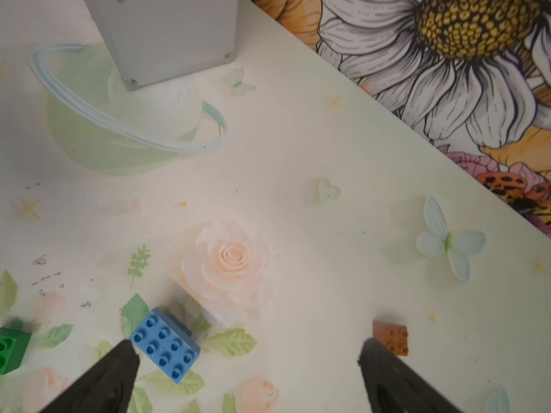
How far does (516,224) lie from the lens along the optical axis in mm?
406

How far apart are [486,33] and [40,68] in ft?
1.776

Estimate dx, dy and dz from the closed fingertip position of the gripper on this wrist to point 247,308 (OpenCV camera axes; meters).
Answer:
(-0.025, 0.062, 0.184)

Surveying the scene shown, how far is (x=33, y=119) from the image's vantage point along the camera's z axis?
262 millimetres

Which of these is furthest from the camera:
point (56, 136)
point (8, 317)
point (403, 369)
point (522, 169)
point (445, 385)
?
point (522, 169)

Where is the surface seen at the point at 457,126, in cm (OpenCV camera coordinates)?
(26.3, -10.9, 37.8)

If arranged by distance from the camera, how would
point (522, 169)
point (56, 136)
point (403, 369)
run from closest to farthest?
point (403, 369) → point (56, 136) → point (522, 169)

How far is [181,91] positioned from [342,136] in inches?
9.63

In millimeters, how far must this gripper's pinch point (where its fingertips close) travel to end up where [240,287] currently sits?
195

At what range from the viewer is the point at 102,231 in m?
0.254

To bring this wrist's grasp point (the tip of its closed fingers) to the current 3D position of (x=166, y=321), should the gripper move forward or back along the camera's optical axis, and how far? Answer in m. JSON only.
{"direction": "forward", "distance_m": 0.131}

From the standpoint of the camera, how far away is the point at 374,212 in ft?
1.153

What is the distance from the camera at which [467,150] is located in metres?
0.394

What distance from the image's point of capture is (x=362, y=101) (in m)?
0.391

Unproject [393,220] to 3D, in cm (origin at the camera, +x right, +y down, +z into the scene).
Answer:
(16.6, 1.9, 35.6)

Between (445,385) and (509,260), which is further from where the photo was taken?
(509,260)

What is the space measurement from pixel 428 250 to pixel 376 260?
84mm

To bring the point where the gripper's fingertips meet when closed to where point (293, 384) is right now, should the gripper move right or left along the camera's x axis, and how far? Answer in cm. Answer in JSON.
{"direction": "right", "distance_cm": 3.1}

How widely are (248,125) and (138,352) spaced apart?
0.982ft

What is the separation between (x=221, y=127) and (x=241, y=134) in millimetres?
30

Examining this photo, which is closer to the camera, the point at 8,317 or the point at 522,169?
the point at 8,317

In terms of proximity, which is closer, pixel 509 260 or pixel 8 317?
pixel 8 317

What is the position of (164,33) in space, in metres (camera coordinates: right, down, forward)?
(-0.132, -0.191, 0.267)

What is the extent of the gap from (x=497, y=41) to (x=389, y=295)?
0.294 meters

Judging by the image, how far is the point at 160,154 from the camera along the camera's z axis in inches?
11.53

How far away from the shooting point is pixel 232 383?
254 mm

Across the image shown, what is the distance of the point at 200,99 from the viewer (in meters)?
0.326
